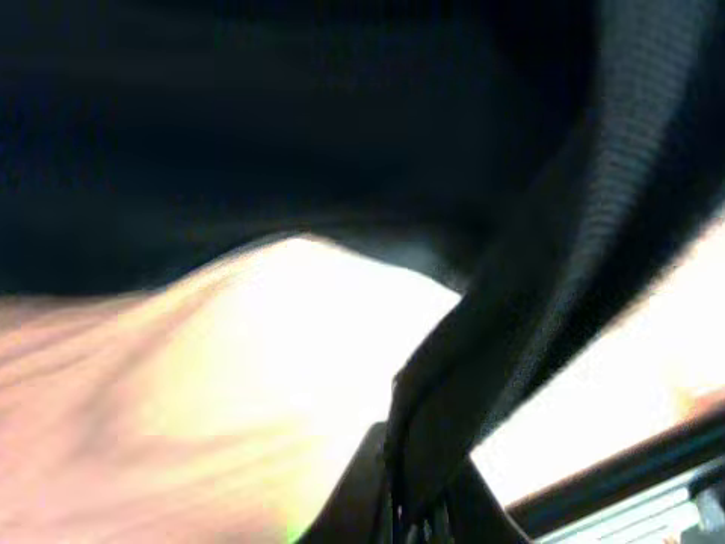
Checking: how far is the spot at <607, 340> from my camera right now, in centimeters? 19.0 cm
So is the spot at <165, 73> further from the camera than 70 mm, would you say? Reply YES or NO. YES
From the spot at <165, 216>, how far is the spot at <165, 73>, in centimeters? 3.8 cm
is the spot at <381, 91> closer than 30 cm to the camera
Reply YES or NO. YES
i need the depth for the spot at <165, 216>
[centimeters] 13.9 cm
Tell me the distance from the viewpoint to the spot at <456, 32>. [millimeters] 119 mm
